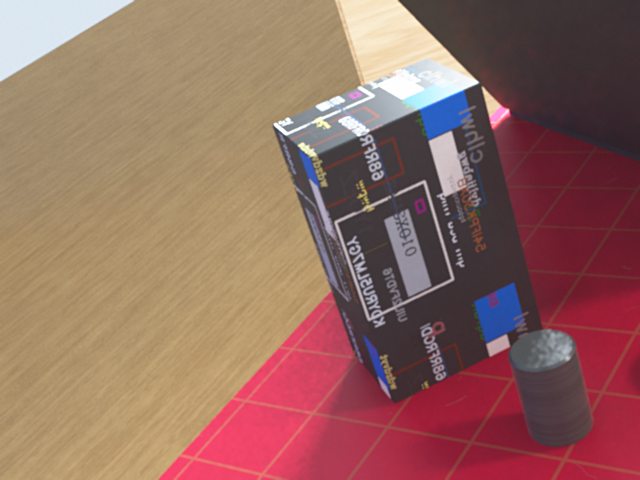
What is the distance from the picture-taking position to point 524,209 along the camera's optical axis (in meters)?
0.77

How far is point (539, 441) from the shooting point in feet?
1.80

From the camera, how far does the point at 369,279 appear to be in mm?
581

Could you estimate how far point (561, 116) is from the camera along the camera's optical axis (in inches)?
32.23

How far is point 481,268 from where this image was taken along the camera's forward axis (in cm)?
60.4

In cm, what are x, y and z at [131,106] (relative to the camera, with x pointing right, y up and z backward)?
(-74.4, 52.7, -415.8)

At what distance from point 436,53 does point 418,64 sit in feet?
4.40

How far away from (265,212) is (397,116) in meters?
2.38

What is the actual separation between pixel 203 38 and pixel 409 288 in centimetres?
425.4

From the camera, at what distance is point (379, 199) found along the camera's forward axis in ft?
1.85

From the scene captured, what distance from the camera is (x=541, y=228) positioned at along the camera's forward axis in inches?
29.09

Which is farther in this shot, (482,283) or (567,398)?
(482,283)

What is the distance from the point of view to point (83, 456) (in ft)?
7.15

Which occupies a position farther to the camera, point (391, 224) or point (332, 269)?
point (332, 269)

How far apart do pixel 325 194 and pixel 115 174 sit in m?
3.09

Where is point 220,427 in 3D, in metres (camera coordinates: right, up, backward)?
(-0.062, -0.116, -0.651)

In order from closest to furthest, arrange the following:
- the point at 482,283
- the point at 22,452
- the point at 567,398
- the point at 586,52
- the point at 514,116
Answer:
the point at 567,398 < the point at 482,283 < the point at 586,52 < the point at 514,116 < the point at 22,452
